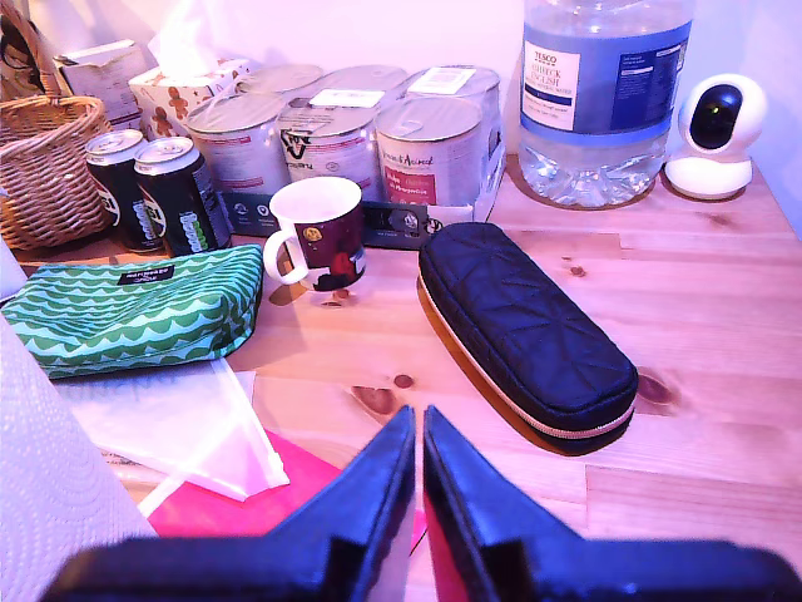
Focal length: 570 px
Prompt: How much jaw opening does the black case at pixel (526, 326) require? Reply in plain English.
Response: Just about 0.096 metres.

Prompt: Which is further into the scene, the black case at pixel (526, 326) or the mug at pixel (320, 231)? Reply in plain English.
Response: It's the mug.

